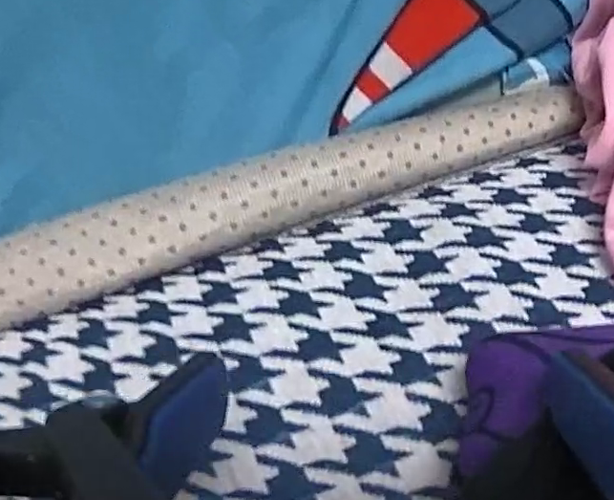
The offset in depth of point <171, 159> relative to point <300, 356> is 6.3 cm.
The estimated depth of the houndstooth cushion at pixel <334, 305> from the camera is 26.1 cm.
Of point <351, 493> and point <225, 74>, the one nearer the lens is point <351, 493>.
The estimated depth of point <53, 32> from the camera is 27.5 cm.
Point <35, 168> lies at roughly 29.1 cm from the camera.
The direct distance between point <300, 356> and the houndstooth cushion at pixel <334, 305> works out to 2.7 cm.
The distance separating point <35, 168> and point <171, 159> is roughly 6.0 cm.
